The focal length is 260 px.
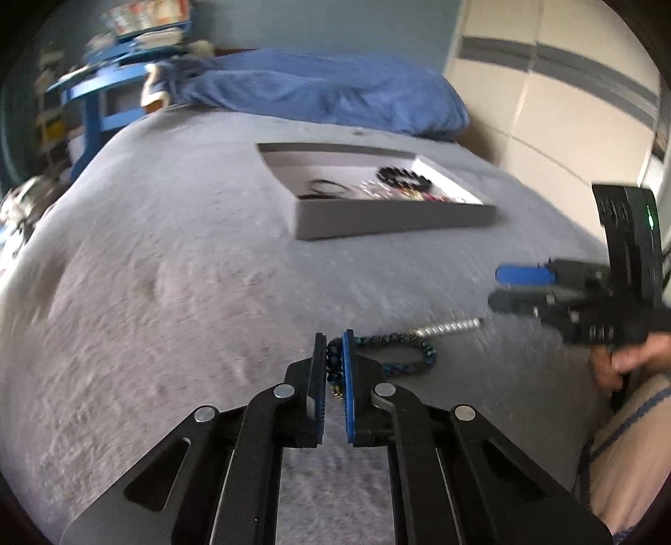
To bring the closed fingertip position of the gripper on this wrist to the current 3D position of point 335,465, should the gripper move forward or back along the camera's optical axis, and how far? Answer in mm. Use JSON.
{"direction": "back", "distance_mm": 40}

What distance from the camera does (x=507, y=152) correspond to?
1.243 m

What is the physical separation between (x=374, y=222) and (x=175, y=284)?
17.0cm

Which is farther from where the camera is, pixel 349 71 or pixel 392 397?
pixel 349 71

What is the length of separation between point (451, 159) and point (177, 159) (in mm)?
736

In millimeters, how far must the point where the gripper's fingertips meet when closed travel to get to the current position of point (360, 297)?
51

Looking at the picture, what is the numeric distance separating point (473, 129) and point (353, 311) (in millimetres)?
1966

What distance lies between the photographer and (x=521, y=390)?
0.129 m

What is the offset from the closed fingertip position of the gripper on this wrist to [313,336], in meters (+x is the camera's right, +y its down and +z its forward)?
(-0.012, -0.001, 0.012)

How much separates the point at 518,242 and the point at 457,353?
27.5cm

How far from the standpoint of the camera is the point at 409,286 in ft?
0.629

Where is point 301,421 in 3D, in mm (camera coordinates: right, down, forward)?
(-10, 42, 67)

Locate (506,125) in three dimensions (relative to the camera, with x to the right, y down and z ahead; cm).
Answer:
(110.6, -98.6, 118.7)

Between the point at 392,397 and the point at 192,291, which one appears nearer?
the point at 392,397

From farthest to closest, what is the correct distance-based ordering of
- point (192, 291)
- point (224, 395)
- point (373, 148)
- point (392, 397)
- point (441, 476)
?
point (373, 148), point (192, 291), point (224, 395), point (392, 397), point (441, 476)

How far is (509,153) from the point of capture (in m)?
1.231

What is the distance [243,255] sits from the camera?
0.185 metres

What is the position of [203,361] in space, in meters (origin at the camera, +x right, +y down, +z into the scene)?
(-0.068, 0.043, 0.116)

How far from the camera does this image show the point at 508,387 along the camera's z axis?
130mm

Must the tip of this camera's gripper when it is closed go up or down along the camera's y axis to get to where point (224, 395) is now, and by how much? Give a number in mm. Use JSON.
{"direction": "down", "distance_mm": 21}

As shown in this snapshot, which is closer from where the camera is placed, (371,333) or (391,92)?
(371,333)

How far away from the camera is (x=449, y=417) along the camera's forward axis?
0.064m

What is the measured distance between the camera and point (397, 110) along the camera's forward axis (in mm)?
899

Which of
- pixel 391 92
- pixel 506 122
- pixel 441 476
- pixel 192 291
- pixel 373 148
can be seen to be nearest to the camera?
pixel 441 476

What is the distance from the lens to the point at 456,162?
0.686 m

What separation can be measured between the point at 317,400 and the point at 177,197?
0.852ft

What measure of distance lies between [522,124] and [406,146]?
1.166 meters
